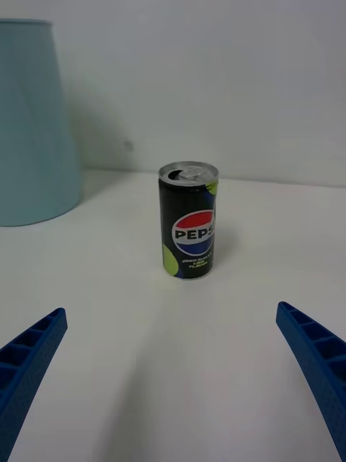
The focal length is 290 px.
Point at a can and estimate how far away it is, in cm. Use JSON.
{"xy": [187, 198], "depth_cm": 23.1}
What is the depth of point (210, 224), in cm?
25.5
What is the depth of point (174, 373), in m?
0.201
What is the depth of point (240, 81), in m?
0.401
